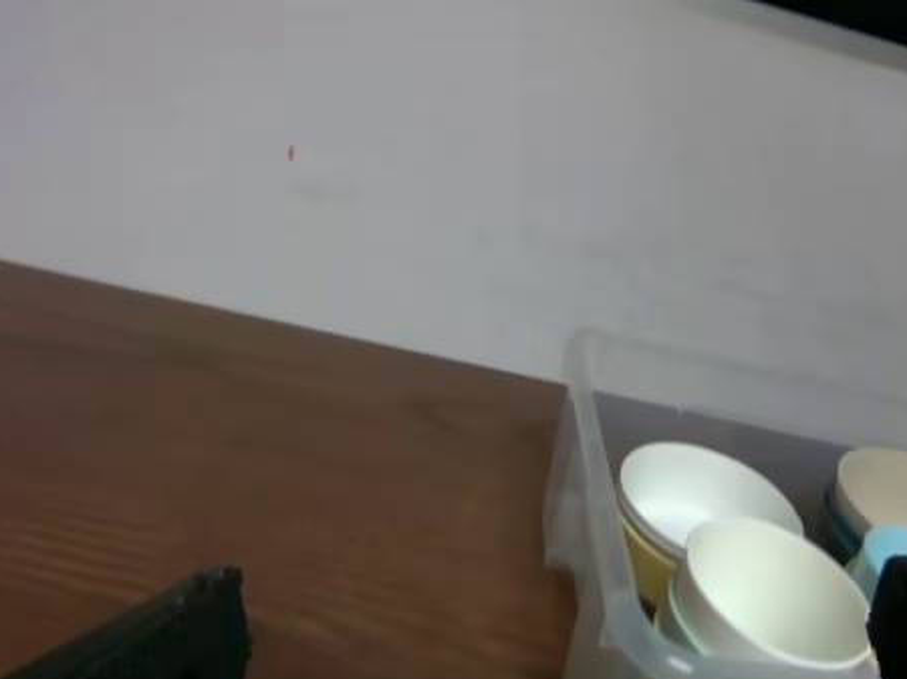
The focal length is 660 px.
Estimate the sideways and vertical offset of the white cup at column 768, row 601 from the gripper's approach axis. Move the gripper 9.6 centimeters to the right and 14.3 centimeters down.
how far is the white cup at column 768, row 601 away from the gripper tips About 22.0 centimeters straight-line.
